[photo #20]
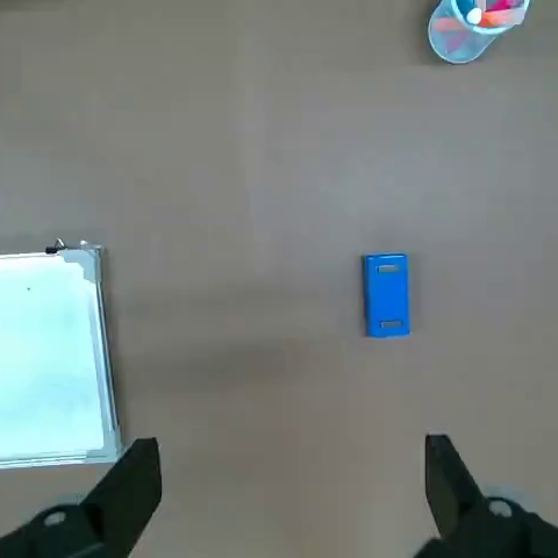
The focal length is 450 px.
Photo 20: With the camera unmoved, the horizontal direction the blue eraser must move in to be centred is left.
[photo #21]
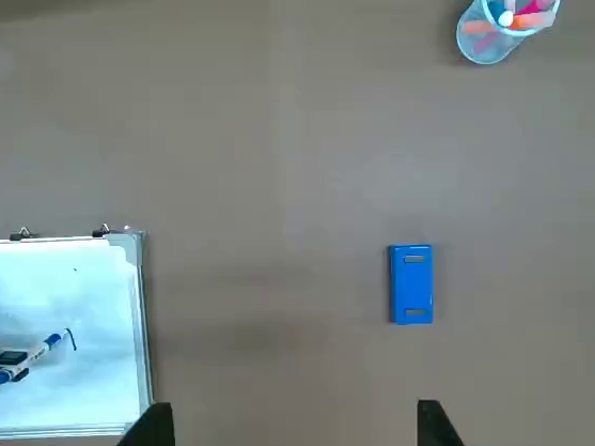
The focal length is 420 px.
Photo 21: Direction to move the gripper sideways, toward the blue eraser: right.
